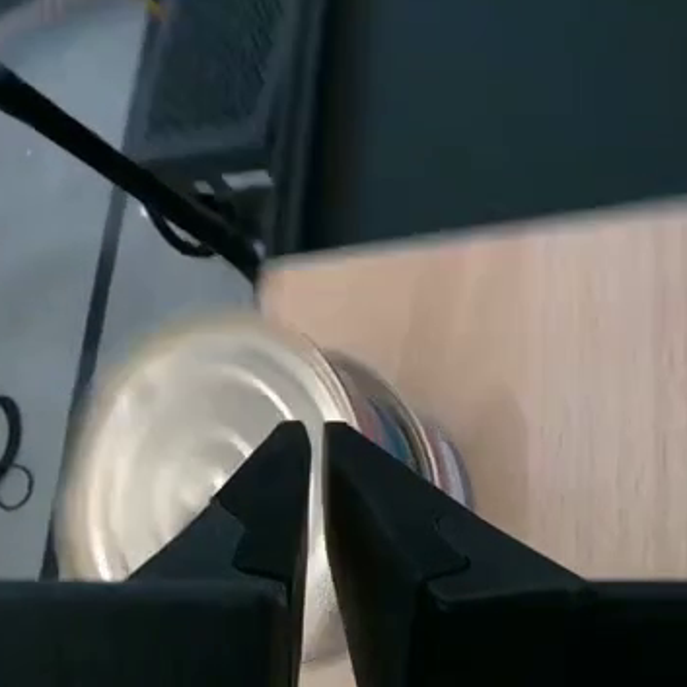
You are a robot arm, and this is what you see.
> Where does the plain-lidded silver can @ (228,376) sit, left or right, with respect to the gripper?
left
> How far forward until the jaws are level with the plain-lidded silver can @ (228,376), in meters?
0.041
